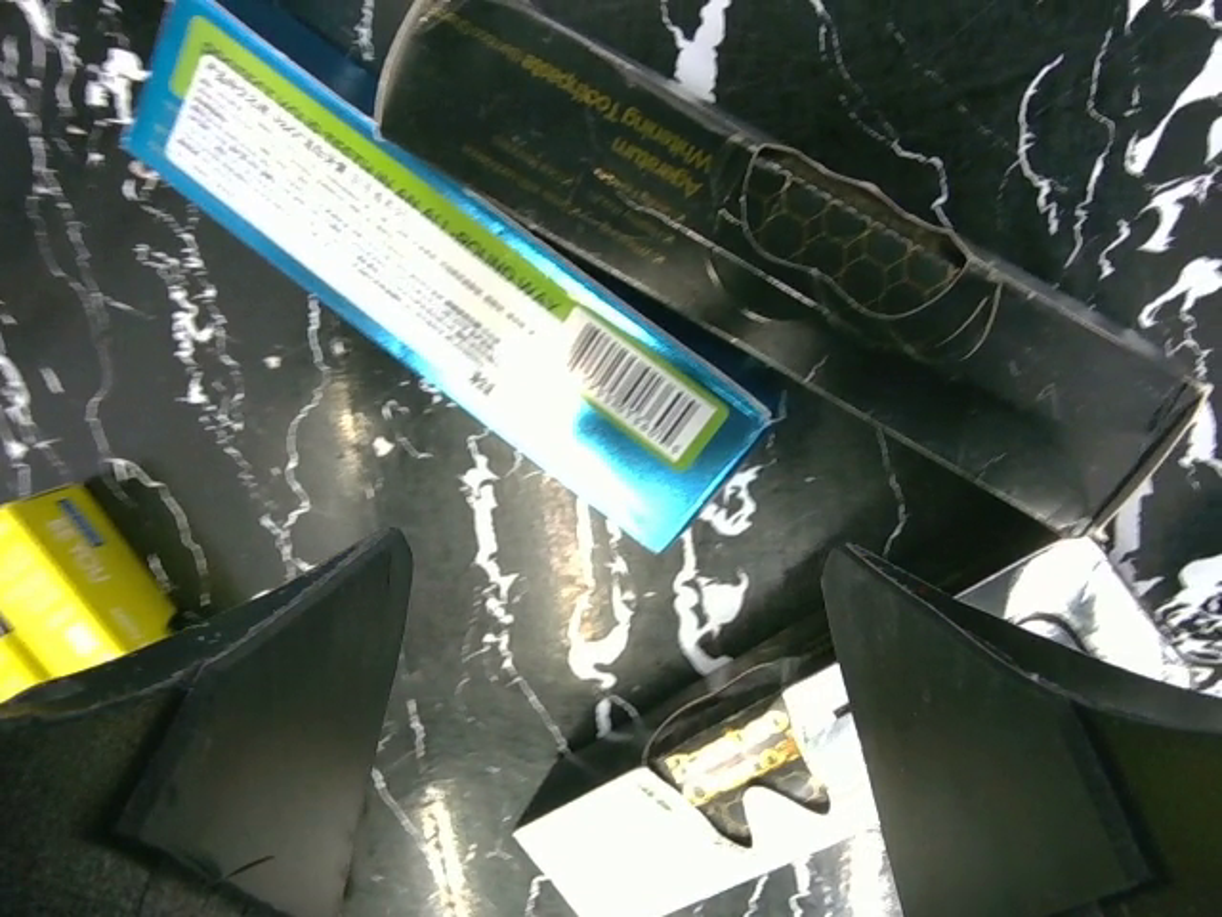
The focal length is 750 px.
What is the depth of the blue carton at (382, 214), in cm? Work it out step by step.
True size ≈ 18.4 cm
Edge pixels: (159, 42), (725, 478)
Apparent size = √((725 − 159)² + (478 − 42)²) = 714 px
Depth = focal length × true size ÷ apparent size = 750 × 18.4 ÷ 714 = 19.3 cm
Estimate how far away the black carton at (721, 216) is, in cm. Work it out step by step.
True size ≈ 18.8 cm
Edge pixels: (399, 31), (1153, 466)
Apparent size = √((1153 − 399)² + (466 − 31)²) = 870 px
Depth = focal length × true size ÷ apparent size = 750 × 18.8 ÷ 870 = 16.2 cm
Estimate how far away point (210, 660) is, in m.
0.089
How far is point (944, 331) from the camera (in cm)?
15.5
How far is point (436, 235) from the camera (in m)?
0.187
